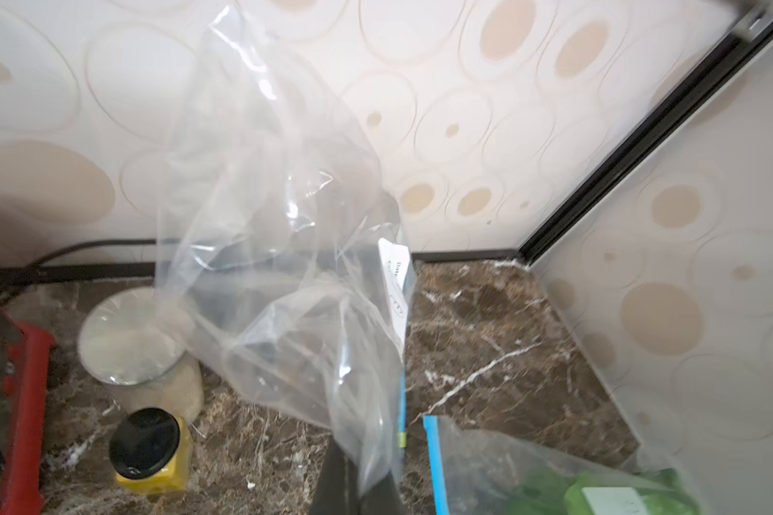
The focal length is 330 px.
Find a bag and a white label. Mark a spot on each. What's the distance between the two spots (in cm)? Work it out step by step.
Bag: pixel (523, 499), depth: about 36.7 cm
White label: pixel (616, 505), depth: about 30.2 cm
Offset in the image plane: about 6.6 cm
Depth offset = 36.7 - 30.2 = 6.5 cm
Distance = sqrt(offset in the image plane^2 + depth offset^2) = sqrt(6.6^2 + 6.5^2) = 9.3 cm
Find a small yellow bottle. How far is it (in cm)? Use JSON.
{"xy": [152, 440], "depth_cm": 23.4}
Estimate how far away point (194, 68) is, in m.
0.294
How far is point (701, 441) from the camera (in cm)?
46.2
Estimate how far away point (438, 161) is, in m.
0.457
